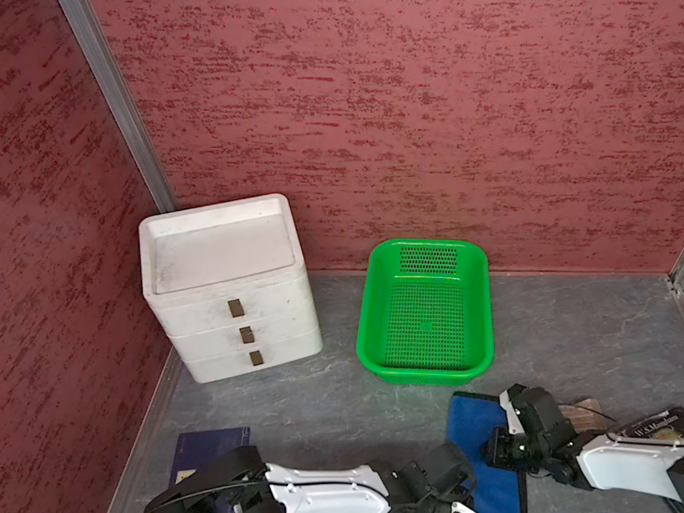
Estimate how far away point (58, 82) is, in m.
0.783
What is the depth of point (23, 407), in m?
0.716
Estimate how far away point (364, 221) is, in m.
1.150
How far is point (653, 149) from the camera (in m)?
1.011
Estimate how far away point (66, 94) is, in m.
0.799
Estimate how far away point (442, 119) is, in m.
0.954
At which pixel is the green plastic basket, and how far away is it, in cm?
(426, 308), 115.2 cm
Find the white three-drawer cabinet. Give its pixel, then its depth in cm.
(228, 281), 88.0 cm
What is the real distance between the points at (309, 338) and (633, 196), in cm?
76.4
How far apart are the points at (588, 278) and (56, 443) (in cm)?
112.0
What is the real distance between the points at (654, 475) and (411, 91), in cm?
73.8
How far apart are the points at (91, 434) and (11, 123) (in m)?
0.499
